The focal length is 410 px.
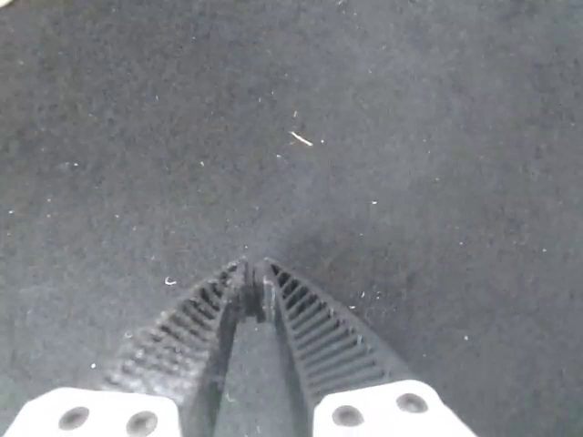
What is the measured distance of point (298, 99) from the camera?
0.145 metres

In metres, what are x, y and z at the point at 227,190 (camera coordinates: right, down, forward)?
(-0.021, -0.007, 0.144)

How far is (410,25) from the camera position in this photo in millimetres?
144

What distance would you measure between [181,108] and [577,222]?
13.9 cm

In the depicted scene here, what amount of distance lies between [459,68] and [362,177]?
0.164ft

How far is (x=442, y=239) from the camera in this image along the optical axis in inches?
5.44

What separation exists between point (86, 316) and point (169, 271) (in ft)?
0.107

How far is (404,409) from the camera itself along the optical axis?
0.250 feet

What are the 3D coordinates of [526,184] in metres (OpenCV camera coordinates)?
(0.080, -0.009, 0.138)

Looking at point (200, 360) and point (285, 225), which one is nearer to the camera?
point (200, 360)

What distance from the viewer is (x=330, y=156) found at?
0.143m

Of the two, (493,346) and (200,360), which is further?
(493,346)

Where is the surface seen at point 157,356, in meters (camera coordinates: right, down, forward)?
(-0.027, 0.031, 0.088)

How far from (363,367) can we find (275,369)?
0.174 feet

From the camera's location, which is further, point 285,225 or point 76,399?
point 285,225

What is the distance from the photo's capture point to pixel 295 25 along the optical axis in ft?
0.481

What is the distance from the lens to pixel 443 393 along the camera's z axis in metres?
0.134

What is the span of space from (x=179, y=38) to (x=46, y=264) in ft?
0.304

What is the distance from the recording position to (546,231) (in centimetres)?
13.6

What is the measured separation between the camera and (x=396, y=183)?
141 mm

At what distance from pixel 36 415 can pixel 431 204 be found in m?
0.121
